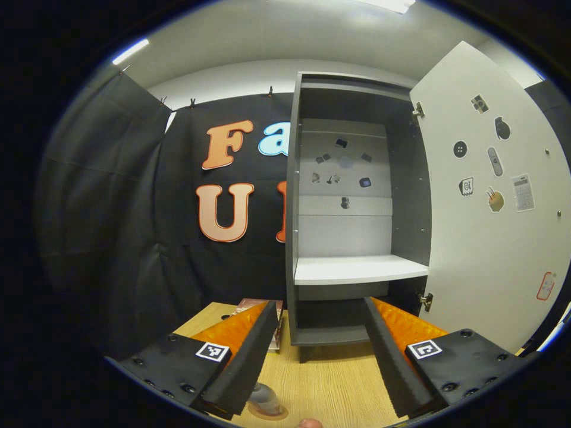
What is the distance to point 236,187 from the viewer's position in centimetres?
87.2

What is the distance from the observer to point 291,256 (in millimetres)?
383

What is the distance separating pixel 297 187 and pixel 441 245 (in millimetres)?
399

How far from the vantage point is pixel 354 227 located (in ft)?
2.14

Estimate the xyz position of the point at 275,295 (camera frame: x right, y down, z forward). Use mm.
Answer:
(-62, 441, 833)

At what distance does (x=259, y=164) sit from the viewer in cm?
87.8

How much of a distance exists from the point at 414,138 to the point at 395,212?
0.31m

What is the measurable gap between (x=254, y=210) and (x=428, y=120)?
77.6 centimetres

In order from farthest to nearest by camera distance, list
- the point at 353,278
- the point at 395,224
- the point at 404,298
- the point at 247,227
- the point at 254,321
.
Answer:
the point at 247,227 → the point at 395,224 → the point at 404,298 → the point at 353,278 → the point at 254,321

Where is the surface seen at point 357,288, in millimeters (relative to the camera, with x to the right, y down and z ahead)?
(255, 312, 607)

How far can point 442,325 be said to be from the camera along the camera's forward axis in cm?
24.0

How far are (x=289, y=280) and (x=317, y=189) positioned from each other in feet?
1.38

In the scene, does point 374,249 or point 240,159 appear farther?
point 240,159

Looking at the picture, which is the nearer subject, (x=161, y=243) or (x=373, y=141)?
(x=373, y=141)

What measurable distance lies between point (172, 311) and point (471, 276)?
1.28 m

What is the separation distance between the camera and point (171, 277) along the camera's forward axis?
0.87m

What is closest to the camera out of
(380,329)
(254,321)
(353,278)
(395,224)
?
(380,329)

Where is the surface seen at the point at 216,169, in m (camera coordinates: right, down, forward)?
(-0.359, -0.253, 0.905)

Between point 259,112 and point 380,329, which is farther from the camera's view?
point 259,112

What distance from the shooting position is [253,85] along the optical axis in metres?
0.94

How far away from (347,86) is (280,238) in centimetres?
71.3

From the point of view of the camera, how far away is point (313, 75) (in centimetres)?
41.6

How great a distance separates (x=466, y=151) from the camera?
223 millimetres
